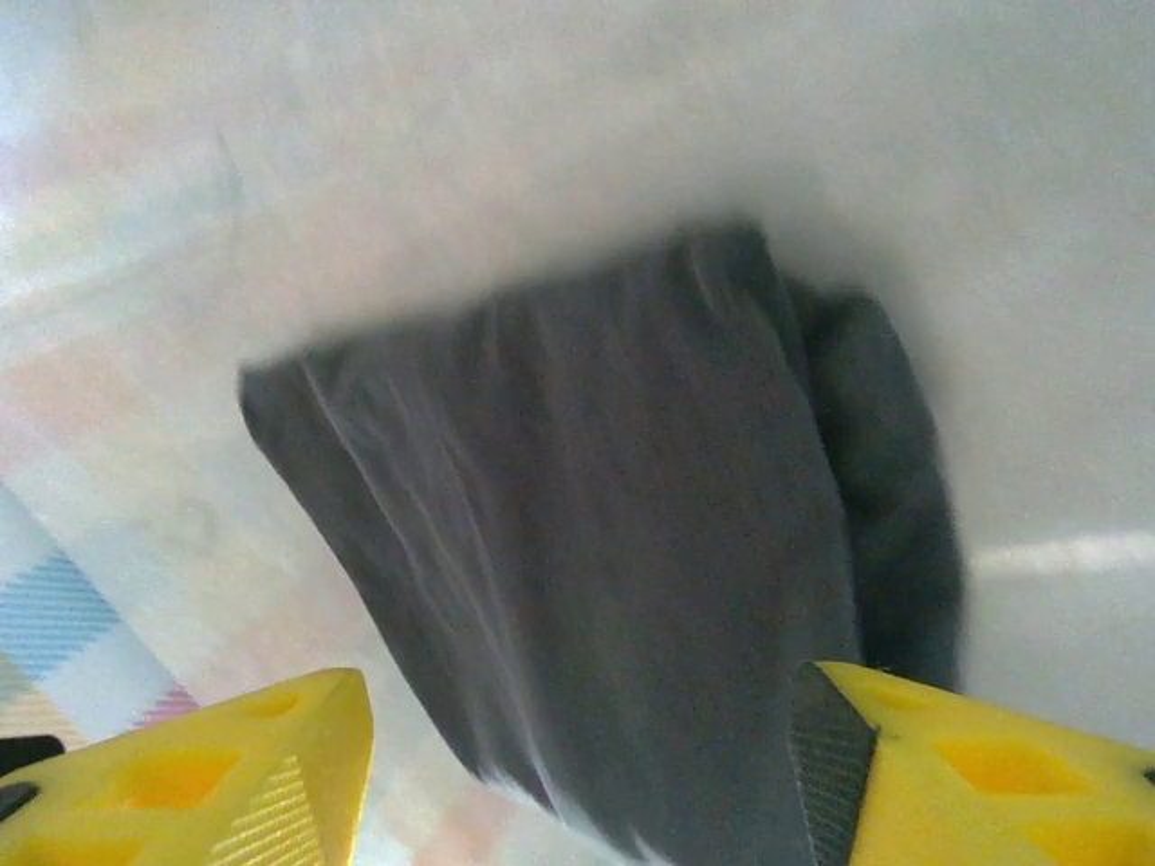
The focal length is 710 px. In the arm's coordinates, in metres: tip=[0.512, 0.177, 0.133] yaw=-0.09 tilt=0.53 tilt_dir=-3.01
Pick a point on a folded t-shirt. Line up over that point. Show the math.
Folded t-shirt: at (596, 542)
Spot straight below the gripper: (790, 383)
Gap right in the picture ~ -0.043 m
Gap up in the picture ~ -0.057 m
Picture right, in the arm's axes = (cos(yaw), sin(yaw)) = (cos(-0.09), sin(-0.09)) = (0.996, -0.090)
Picture up, in the arm's axes = (-sin(yaw), cos(yaw)) = (0.090, 0.996)
Move = gap right * picture right + gap up * picture up = -0.043 * (0.996, -0.090) + (-0.057) * (0.090, 0.996) = (-0.048, -0.053) m
Goal = tip + move = (0.512, 0.177) + (-0.048, -0.053) = (0.464, 0.124) m
Distance to move = sqrt((-0.048)**2 + (-0.053)**2) = 0.072 m
Lined up to begin with (within 0.02 m)? 0.072 >= 0.02, so no
